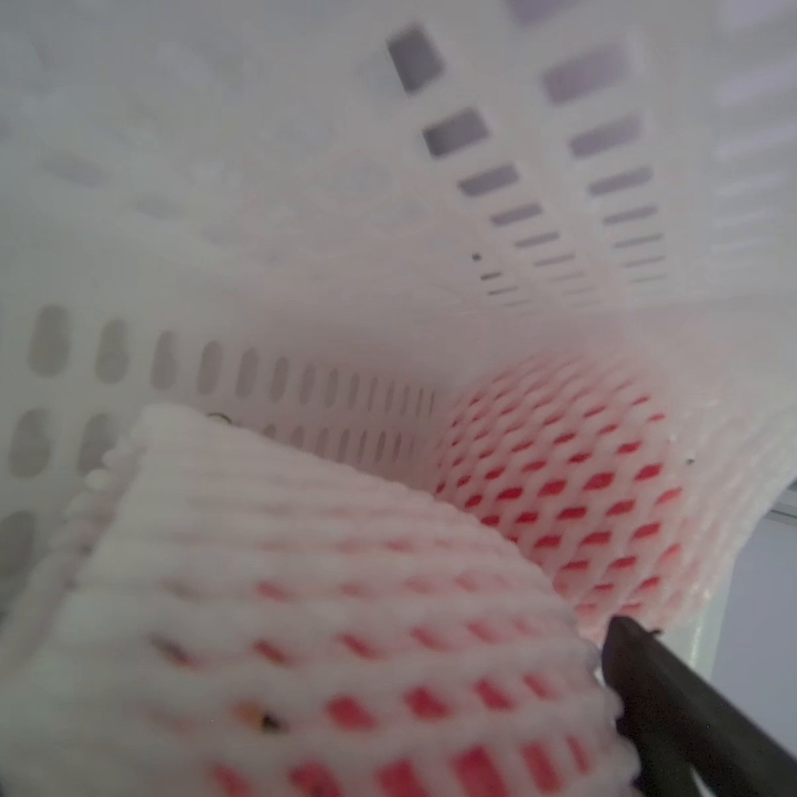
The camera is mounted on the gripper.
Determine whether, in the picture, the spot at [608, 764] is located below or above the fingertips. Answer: below
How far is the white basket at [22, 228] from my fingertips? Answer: 9.3 cm
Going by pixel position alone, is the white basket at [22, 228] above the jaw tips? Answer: yes
